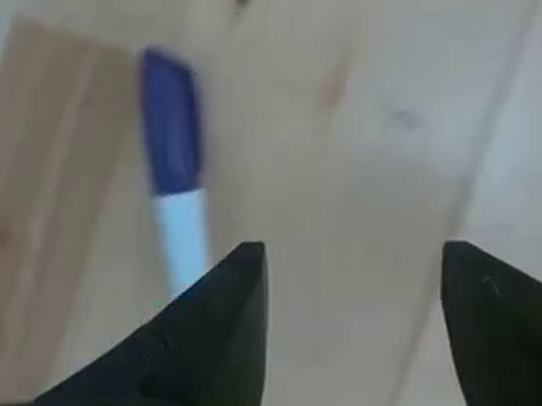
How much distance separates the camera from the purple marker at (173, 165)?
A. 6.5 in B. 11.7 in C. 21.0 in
A
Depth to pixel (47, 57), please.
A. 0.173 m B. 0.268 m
A
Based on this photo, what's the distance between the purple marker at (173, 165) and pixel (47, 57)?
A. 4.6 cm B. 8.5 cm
A
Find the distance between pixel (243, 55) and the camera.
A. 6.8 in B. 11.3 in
A
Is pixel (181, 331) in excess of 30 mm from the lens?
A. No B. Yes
B
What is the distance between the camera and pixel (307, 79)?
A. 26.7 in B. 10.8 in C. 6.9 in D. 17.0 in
C
